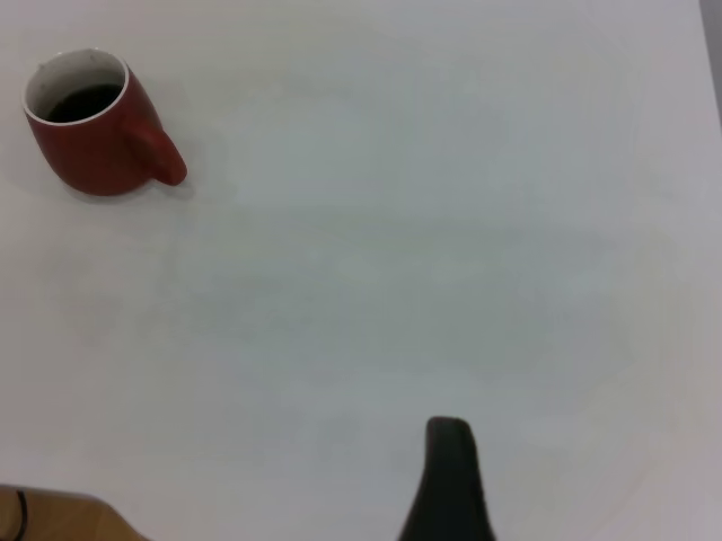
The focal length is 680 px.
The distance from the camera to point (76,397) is 49.5 centimeters.
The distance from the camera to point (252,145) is 60.4 centimeters.
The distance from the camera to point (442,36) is 66.5 centimeters.
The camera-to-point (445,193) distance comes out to 57.6 centimeters.
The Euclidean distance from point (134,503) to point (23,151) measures 33.0 centimeters.
